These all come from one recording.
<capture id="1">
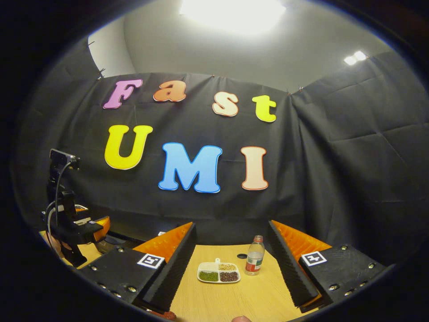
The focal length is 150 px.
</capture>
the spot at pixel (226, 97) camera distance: 91.9 cm.
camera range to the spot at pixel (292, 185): 78.7 cm.
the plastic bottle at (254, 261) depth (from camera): 36.5 cm.
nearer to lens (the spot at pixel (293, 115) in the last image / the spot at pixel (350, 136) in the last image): The spot at pixel (350, 136) in the last image.
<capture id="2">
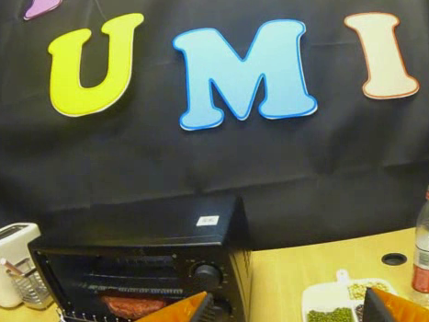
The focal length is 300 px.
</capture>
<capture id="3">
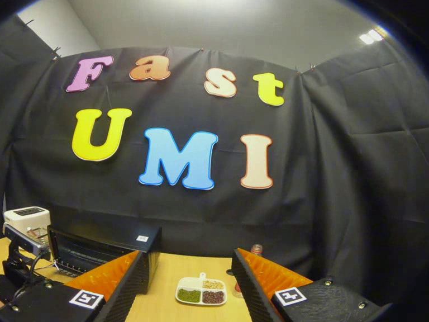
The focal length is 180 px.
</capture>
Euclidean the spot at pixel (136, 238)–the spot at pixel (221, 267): 37.2 cm.
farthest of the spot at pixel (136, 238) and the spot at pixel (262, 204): The spot at pixel (262, 204).
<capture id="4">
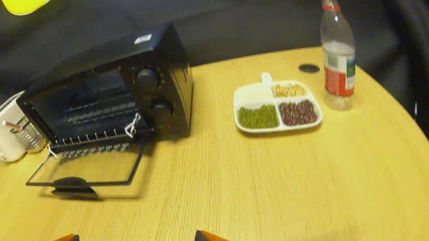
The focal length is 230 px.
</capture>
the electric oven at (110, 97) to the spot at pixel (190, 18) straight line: 34.5 cm.
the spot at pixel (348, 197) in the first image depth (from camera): 47.4 cm.
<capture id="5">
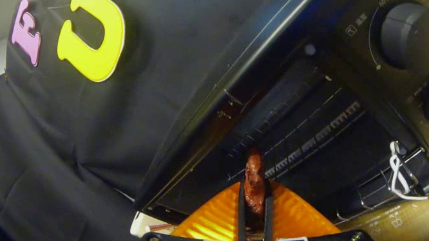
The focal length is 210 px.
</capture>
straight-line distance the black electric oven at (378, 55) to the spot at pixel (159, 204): 24.7 cm.
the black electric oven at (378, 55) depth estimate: 6.5 cm.
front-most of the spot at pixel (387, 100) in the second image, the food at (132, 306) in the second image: The food at (132, 306) in the second image.
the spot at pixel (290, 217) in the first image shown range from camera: 72.7 cm.
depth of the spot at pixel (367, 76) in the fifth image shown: 7.6 cm.
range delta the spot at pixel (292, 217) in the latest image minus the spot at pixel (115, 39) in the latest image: -39.2 cm.
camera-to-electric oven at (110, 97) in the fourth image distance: 51.9 cm.
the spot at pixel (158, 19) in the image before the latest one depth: 59.6 cm.
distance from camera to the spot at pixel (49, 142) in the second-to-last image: 39.2 cm.
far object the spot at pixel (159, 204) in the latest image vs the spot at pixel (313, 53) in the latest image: The spot at pixel (159, 204) in the latest image.
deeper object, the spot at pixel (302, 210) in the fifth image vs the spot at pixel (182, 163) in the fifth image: The spot at pixel (182, 163) in the fifth image.
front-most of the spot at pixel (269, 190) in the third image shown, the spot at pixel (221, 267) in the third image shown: The spot at pixel (221, 267) in the third image shown.
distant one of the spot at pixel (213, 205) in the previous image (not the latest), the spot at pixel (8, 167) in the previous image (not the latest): The spot at pixel (8, 167) in the previous image (not the latest).
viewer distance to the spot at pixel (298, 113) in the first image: 93.4 cm.
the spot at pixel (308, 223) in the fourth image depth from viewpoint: 22.5 cm.
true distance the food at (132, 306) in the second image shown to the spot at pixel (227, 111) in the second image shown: 51.2 cm.
